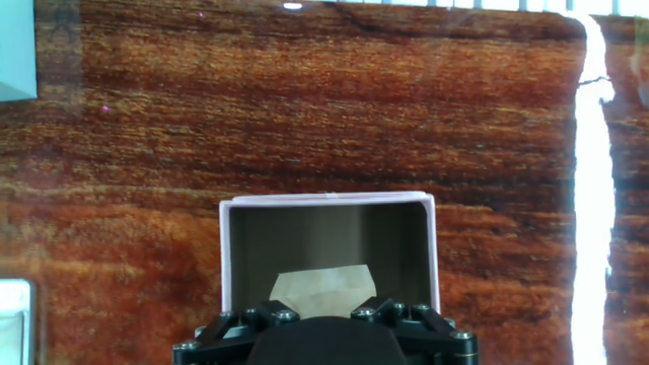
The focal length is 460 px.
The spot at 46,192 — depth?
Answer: Around 0.401 meters.
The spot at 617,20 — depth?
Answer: Around 0.400 meters.
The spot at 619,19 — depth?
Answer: Around 0.400 meters.
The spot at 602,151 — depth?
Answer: Around 0.390 meters.
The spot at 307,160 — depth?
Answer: Around 0.397 meters.
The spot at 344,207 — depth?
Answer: Around 0.382 meters.
